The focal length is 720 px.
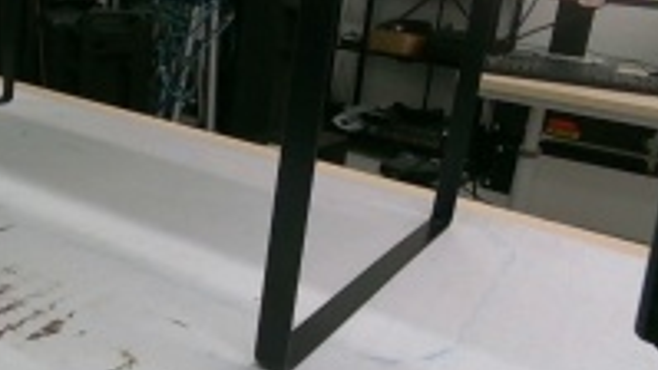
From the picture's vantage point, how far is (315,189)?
1.436ft

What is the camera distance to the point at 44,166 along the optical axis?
404 mm

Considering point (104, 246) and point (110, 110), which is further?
point (110, 110)

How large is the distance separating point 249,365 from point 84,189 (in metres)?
0.180

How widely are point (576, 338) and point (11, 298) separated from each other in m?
0.222

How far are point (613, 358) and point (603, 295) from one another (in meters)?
0.061

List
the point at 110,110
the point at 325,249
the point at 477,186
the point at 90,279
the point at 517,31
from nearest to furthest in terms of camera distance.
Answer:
the point at 90,279
the point at 325,249
the point at 110,110
the point at 477,186
the point at 517,31

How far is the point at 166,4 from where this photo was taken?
2.052 m

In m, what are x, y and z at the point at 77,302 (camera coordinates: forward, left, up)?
(0.265, 0.096, -0.045)

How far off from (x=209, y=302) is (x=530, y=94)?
3.605 feet

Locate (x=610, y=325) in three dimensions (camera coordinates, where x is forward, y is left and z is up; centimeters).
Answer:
(32.1, -11.5, -5.8)

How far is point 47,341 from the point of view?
23.6 centimetres

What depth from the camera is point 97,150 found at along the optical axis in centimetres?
45.0

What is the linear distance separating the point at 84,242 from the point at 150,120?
9.04 inches

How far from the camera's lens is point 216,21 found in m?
2.128

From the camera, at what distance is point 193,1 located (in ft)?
6.819

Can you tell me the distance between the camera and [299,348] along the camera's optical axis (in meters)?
0.257

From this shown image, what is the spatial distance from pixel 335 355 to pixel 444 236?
14.8cm

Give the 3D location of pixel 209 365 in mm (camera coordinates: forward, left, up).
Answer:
(241, 41, -61)

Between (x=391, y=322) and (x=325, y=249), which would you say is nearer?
(x=391, y=322)

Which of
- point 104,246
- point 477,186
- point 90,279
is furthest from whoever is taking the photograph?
point 477,186

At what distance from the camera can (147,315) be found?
0.864ft

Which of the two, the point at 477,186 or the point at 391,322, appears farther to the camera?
the point at 477,186
